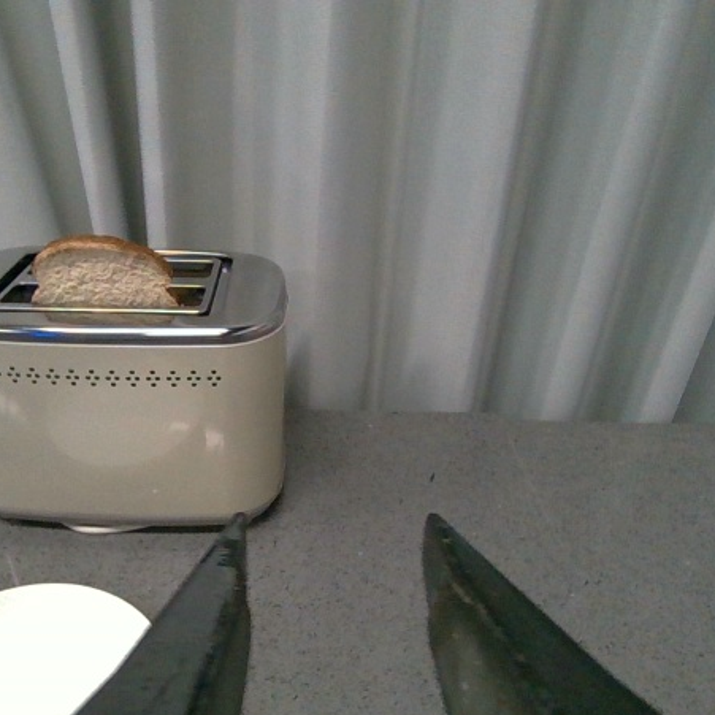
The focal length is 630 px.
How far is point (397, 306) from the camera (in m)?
0.646
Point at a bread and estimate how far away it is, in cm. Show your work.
Position in the image: (102, 275)
Edges: (32, 272), (172, 272)
Span in pixels = 172 − 32 = 140 px
True span ≈ 9.3 cm
Distance = focal length × true span / span in pixels = 630 × 9.3 / 140 = 41.9 cm
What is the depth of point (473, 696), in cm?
7.9
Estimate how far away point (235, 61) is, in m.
0.546
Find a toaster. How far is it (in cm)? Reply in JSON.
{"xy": [114, 405], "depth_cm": 42.7}
